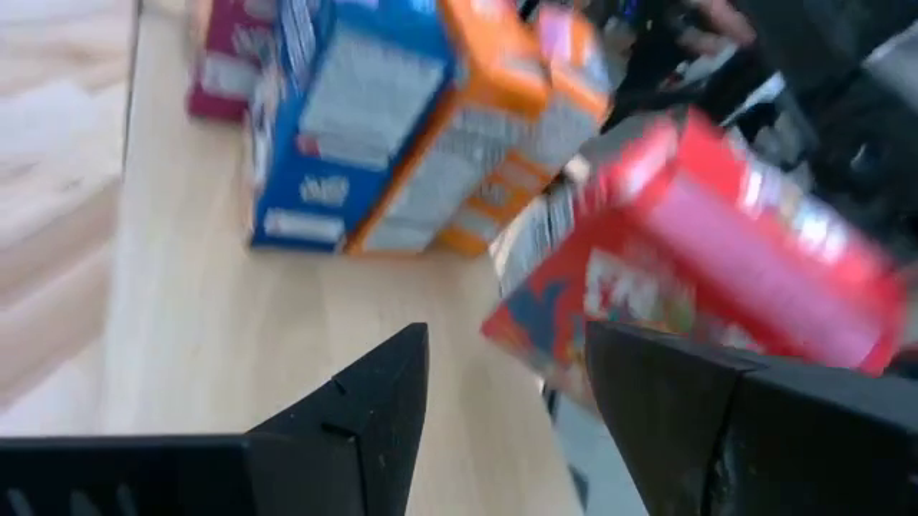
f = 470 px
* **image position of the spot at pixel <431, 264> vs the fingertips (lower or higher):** Higher.
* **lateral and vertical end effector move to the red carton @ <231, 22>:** 110 millimeters to the left, 85 millimeters up.
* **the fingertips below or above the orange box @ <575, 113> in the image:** Below.
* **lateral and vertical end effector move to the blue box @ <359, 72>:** 43 millimeters to the left, 62 millimeters up.
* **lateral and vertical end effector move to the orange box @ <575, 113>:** 39 millimeters to the right, 47 millimeters up.
